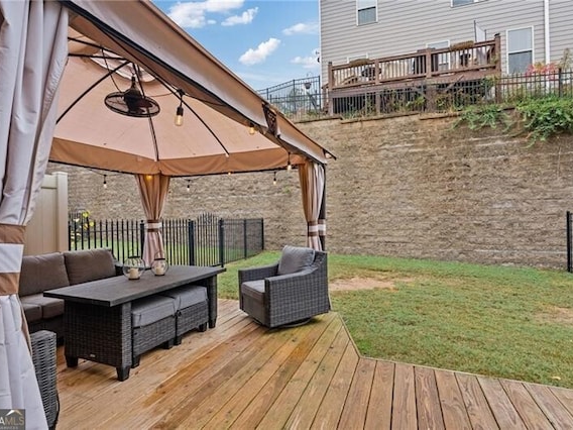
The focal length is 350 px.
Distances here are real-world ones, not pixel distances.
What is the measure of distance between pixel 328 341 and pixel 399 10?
445 inches

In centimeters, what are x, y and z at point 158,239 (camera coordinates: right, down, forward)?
(-238, 46, 643)

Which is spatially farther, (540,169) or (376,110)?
(376,110)

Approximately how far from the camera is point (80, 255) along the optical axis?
174 inches

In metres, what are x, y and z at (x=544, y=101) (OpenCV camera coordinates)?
(5.56, -2.45, 7.48)

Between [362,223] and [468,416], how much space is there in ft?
22.8

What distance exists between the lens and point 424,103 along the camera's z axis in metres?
8.81

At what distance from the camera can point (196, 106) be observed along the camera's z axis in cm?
419

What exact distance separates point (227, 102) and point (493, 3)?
1157cm

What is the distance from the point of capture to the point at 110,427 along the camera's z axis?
7.12 feet

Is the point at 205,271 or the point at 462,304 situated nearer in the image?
the point at 205,271

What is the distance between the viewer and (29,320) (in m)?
3.23

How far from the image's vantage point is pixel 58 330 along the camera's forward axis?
3.52 m

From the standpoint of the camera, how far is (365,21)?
37.9 ft

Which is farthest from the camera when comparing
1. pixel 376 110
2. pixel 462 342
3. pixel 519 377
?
pixel 376 110

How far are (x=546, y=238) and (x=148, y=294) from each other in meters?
8.07

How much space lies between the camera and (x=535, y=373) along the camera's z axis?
2.90 meters

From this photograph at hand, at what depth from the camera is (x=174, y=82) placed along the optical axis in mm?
2246

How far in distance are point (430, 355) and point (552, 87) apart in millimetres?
7730

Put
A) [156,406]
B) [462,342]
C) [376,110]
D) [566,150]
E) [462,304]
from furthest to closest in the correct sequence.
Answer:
1. [376,110]
2. [566,150]
3. [462,304]
4. [462,342]
5. [156,406]

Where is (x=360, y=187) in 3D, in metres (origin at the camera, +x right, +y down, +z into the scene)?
(1.95, -0.73, 9.11)

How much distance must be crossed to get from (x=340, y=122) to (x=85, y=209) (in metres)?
9.50

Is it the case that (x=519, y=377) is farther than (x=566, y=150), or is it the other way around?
(x=566, y=150)
